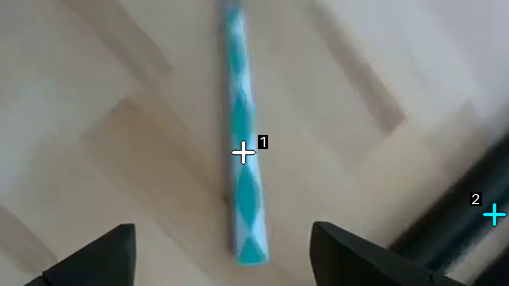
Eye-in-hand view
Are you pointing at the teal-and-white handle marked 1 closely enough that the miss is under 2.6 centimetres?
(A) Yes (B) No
A
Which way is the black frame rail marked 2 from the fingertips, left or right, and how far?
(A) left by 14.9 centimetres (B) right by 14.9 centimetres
B
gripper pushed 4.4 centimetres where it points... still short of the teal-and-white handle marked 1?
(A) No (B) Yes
B
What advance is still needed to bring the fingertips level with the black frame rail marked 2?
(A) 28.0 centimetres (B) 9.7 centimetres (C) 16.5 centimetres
B
